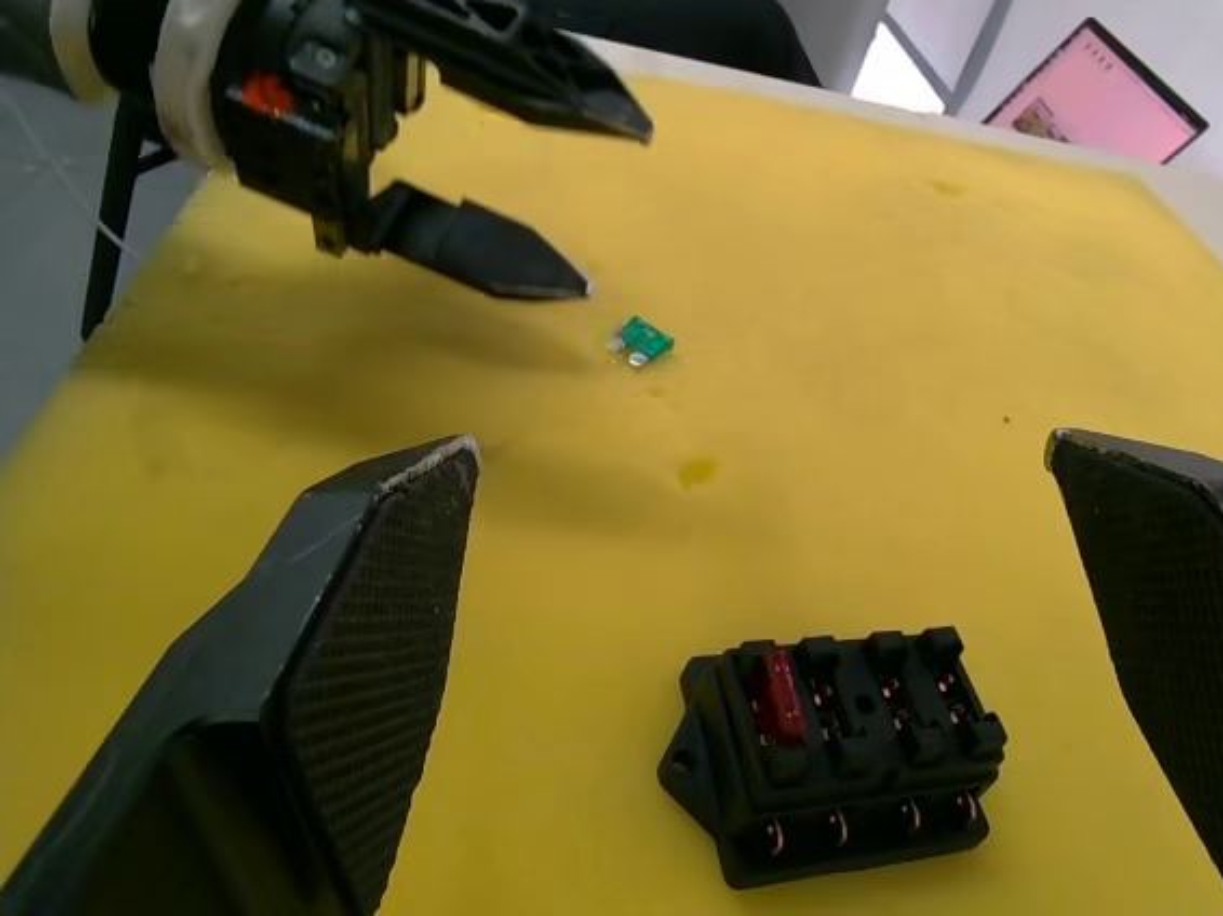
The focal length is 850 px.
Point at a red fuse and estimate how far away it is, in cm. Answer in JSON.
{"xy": [781, 720], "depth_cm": 17.5}
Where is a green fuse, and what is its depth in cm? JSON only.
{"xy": [636, 338], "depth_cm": 30.8}
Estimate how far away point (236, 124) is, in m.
0.212
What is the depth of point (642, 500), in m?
0.256
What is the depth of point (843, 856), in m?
0.183
